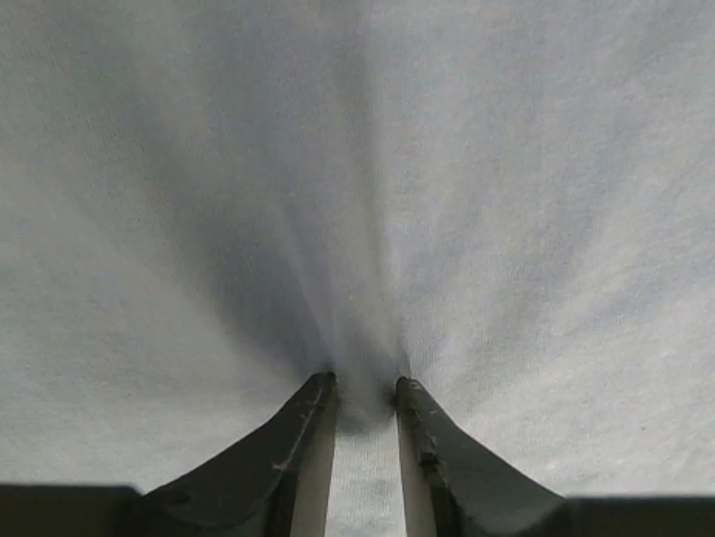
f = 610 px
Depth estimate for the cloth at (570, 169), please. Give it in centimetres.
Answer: 13.0 cm
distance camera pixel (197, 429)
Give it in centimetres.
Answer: 14.8 cm
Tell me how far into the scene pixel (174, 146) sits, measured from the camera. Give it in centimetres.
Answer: 11.6 cm
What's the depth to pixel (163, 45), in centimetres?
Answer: 10.8 cm
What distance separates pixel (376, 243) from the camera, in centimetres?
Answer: 13.2 cm
